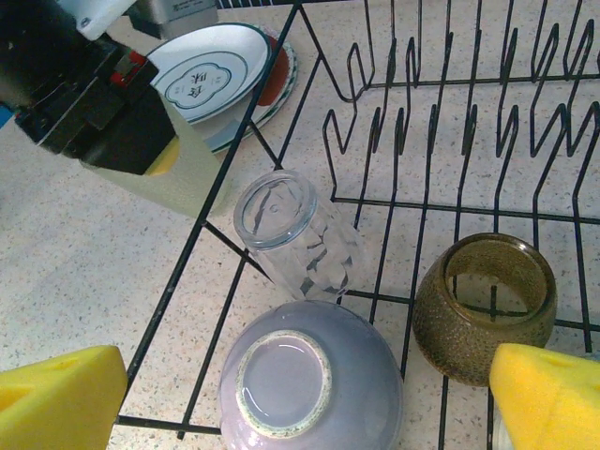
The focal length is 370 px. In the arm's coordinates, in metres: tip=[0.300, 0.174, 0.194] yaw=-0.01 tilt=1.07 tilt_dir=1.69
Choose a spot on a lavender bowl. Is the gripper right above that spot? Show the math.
Lavender bowl: at (311, 380)
Going straight down, the gripper lands at: (358, 416)
Gap right in the picture ≈ -0.021 m
Gap up in the picture ≈ 0.016 m
Picture right, in the arm's axes = (cos(yaw), sin(yaw)) = (cos(-0.01), sin(-0.01)) = (1.000, -0.010)
Picture up, in the arm's axes = (-sin(yaw), cos(yaw)) = (0.010, 1.000)
Move = gap right * picture right + gap up * picture up = -0.021 * (1.000, -0.010) + 0.016 * (0.010, 1.000) = (-0.021, 0.016) m
Target = tip + move = (0.300, 0.174) + (-0.021, 0.016) = (0.279, 0.190) m
Distance to move = sqrt((-0.021)^2 + 0.016^2) = 0.026 m
Lined up (within 0.02 m)? 0.026 >= 0.02, so no
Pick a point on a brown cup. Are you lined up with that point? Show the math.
Brown cup: at (459, 335)
Going straight down, the gripper lands at: (358, 416)
Gap right in the picture ≈ 0.053 m
Gap up in the picture ≈ 0.034 m
Picture right, in the arm's axes = (cos(yaw), sin(yaw)) = (cos(-0.01), sin(-0.01)) = (1.000, -0.010)
Picture up, in the arm's axes = (-sin(yaw), cos(yaw)) = (0.010, 1.000)
Move = gap right * picture right + gap up * picture up = 0.053 * (1.000, -0.010) + 0.034 * (0.010, 1.000) = (0.053, 0.033) m
Target = tip + move = (0.300, 0.174) + (0.053, 0.033) = (0.353, 0.207) m
Distance to move = sqrt(0.053^2 + 0.033^2) = 0.062 m
Lined up (within 0.02 m)? 0.062 >= 0.02, so no
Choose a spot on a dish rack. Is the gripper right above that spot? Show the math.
Dish rack: at (563, 136)
Going straight down, the gripper lands at: (358, 416)
Gap right in the picture ≈ 0.184 m
Gap up in the picture ≈ 0.210 m
Picture right, in the arm's axes = (cos(yaw), sin(yaw)) = (cos(-0.01), sin(-0.01)) = (1.000, -0.010)
Picture up, in the arm's axes = (-sin(yaw), cos(yaw)) = (0.010, 1.000)
Move = gap right * picture right + gap up * picture up = 0.184 * (1.000, -0.010) + 0.210 * (0.010, 1.000) = (0.186, 0.208) m
Target = tip + move = (0.300, 0.174) + (0.186, 0.208) = (0.486, 0.382) m
Distance to move = sqrt(0.186^2 + 0.208^2) = 0.279 m
Lined up (within 0.02 m)? 0.279 >= 0.02, so no
